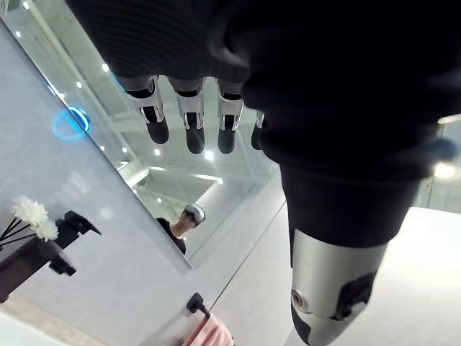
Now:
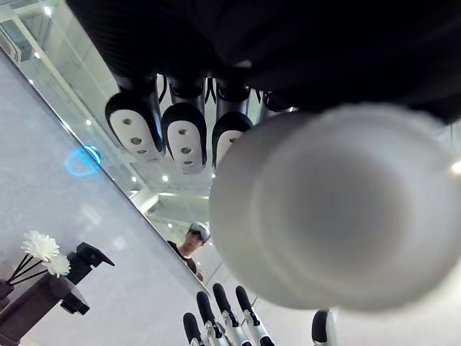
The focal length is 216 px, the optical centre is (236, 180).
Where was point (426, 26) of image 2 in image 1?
on the gripper
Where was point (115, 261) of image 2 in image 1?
[102, 230]
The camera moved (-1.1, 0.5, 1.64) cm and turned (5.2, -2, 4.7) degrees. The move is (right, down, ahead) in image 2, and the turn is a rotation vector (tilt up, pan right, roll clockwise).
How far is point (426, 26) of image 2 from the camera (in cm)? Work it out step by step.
Match in image 1: it moves with the camera, so can't triangulate
Estimated depth ≈ 3.6 cm
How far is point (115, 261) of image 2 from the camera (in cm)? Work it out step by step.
Match in image 1: (102, 230)
Lens distortion: small
Corrected for the turn = (102, 230) rotated by (-5.2, 2, -4.7) degrees = (114, 261)
Shift in x = 114 - 115 = -1 px, too small to triangulate
Estimated depth ≈ 46.8 cm
